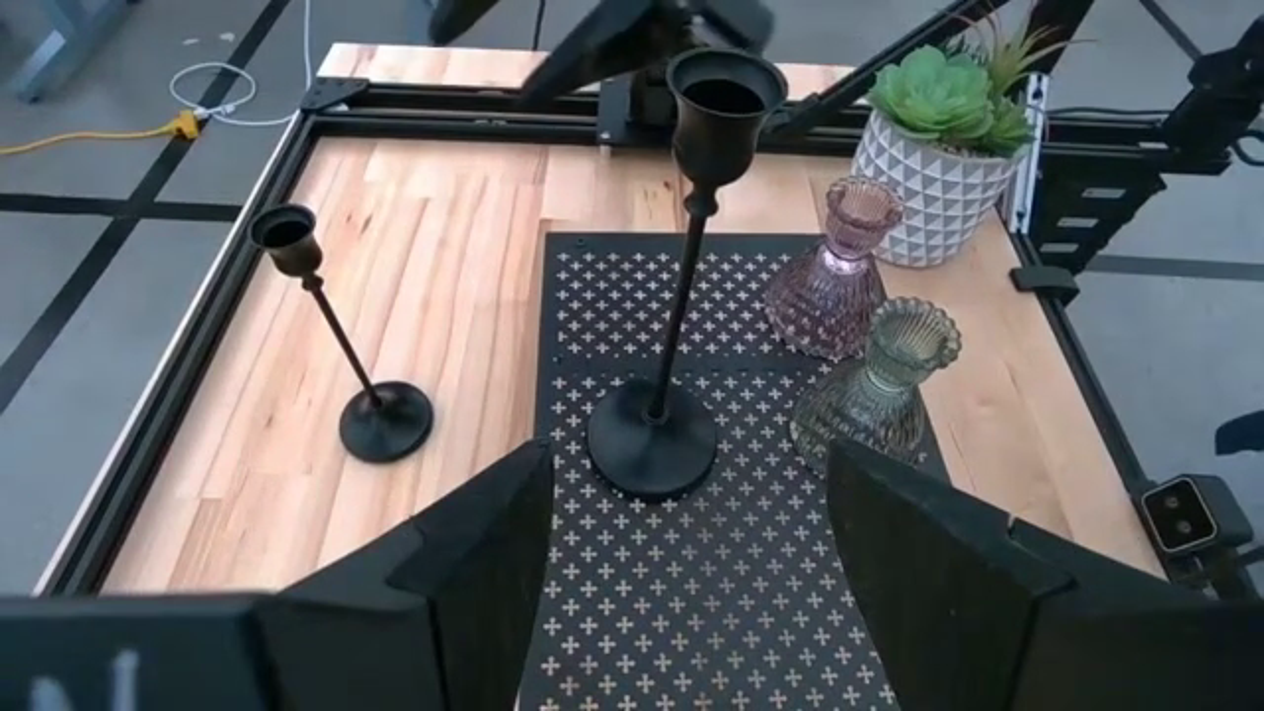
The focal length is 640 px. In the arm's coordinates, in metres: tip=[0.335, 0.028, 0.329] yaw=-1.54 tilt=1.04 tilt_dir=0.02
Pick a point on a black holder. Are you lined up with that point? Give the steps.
Black holder: pixel (388, 413)
Where the gripper would land if lowered straight down: below the picture
Gap right in the picture ≈ -0.193 m
Gap up in the picture ≈ 0.222 m
Picture right, in the arm's axes = (cos(yaw), sin(yaw)) = (cos(-1.54), sin(-1.54)) = (0.031, -1.000)
Picture up, in the arm's axes = (-sin(yaw), cos(yaw)) = (1.000, 0.031)
Move = gap right × picture right + gap up × picture up = -0.193 × (0.031, -1.000) + 0.222 × (1.000, 0.031) = (0.216, 0.200) m
New position = tip + move = (0.335, 0.028) + (0.216, 0.200) = (0.551, 0.228) m
Distance to move = √(0.216² + 0.200²) = 0.294 m
Lined up (within 0.02 m)? 0.294 ≥ 0.02, so no
